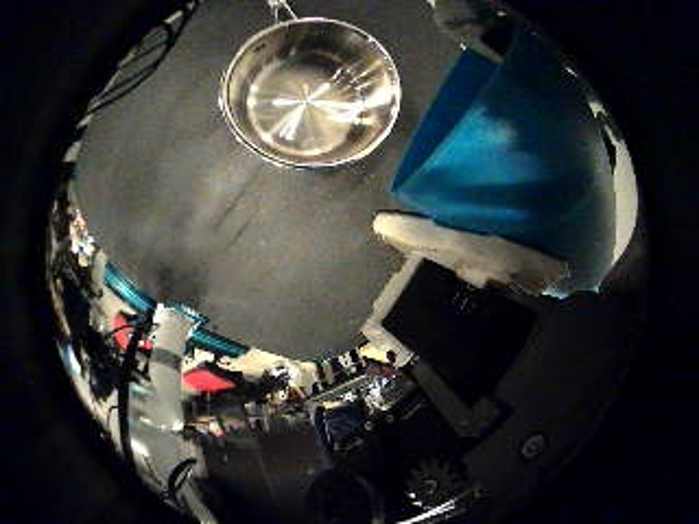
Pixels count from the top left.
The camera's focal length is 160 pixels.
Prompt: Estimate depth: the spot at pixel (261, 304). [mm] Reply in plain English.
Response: 326 mm or so.

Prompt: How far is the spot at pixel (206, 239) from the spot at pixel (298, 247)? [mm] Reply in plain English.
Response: Around 162 mm.

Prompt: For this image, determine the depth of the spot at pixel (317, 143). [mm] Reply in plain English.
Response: About 201 mm from the camera.

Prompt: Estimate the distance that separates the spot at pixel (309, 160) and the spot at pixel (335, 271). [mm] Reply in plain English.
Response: They're about 229 mm apart.

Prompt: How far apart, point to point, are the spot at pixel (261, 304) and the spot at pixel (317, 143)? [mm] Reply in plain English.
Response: ~323 mm

